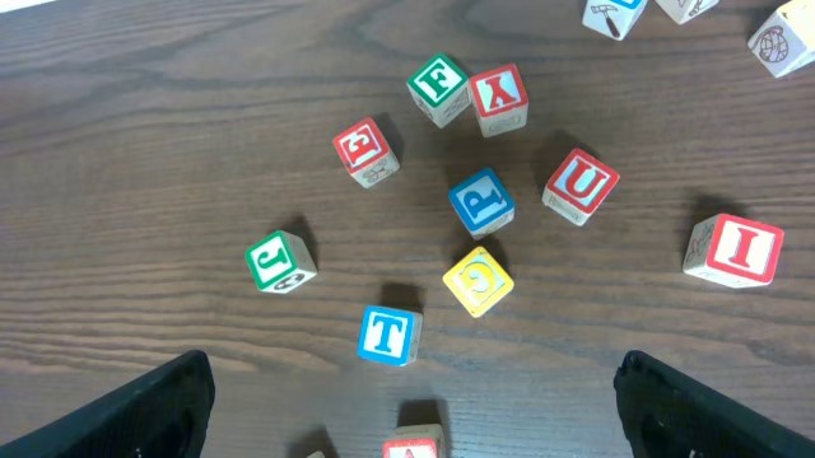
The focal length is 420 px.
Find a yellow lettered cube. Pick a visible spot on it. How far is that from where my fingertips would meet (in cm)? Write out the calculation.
Where the fingertips would meet: at (406, 376), depth: about 9.5 cm
Yellow lettered cube: at (478, 280), depth: about 23.5 cm
Forward = object depth - fingertip depth = 23.5 - 9.5 = 14.0 cm
Right of the fingertips: about 3.9 cm
Down from the fingertips: about -0.5 cm
Total distance = sqrt(forward^2 + right^2 + down^2) = sqrt(14.0^2 + 3.9^2 + (-0.5)^2) = 14.5 cm
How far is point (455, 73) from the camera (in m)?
0.26
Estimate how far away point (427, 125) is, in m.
0.29
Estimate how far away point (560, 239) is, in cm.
25.8
